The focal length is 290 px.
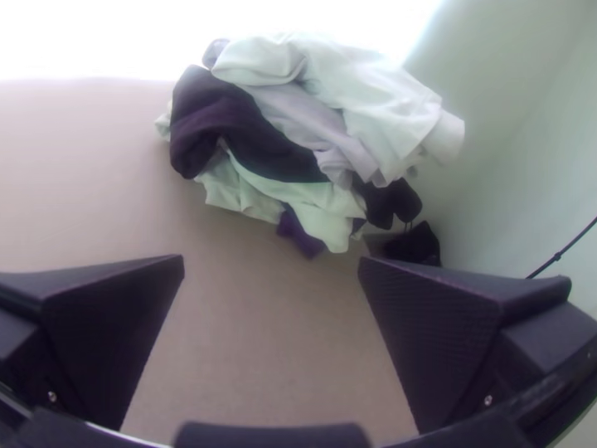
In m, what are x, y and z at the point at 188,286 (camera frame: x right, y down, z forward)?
(-0.102, 0.061, 0.250)

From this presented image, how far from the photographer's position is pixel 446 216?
1.55 m

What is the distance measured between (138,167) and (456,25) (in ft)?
2.85

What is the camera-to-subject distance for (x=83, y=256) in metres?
0.21

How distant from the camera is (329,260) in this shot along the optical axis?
335 mm

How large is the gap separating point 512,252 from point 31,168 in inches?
64.90

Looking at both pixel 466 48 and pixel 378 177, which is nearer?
pixel 378 177

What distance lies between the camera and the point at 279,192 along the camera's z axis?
295mm

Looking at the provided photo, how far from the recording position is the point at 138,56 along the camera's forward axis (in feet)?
1.50

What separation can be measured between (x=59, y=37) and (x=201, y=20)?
334mm

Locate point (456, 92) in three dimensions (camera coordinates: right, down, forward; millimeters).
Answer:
(564, -434, 805)

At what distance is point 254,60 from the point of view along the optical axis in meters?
0.24

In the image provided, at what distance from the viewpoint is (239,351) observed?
0.770 feet

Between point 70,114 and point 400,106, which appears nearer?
point 400,106

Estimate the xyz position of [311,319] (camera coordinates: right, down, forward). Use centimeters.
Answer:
(1.4, 9.9, 28.2)

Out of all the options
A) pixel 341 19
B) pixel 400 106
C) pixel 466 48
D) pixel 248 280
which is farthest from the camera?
pixel 466 48

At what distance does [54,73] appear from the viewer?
0.33 meters

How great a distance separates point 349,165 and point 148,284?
193 millimetres

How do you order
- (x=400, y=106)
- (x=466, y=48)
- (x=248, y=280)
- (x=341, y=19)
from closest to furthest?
(x=400, y=106) → (x=248, y=280) → (x=341, y=19) → (x=466, y=48)

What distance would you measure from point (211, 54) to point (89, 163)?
203mm

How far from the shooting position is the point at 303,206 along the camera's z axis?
29.2 centimetres

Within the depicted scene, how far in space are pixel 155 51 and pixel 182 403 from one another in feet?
2.08
